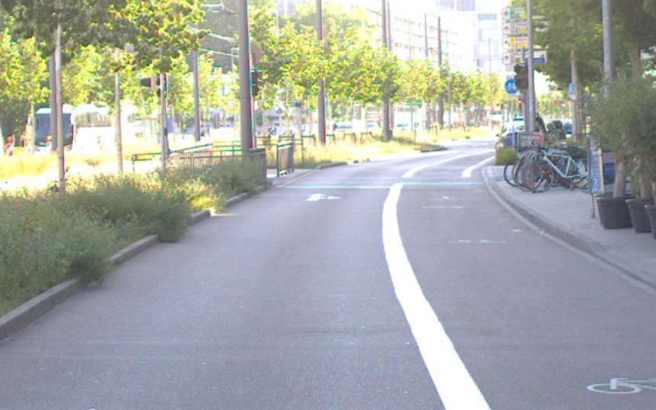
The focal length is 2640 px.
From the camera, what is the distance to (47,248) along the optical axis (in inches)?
905

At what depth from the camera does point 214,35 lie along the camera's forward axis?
57.1 meters

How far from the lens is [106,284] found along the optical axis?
25.4 metres

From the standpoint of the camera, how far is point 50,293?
23.9 metres

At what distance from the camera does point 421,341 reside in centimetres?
1998

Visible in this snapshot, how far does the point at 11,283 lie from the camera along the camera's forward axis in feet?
75.2

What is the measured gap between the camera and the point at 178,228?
35.3 m
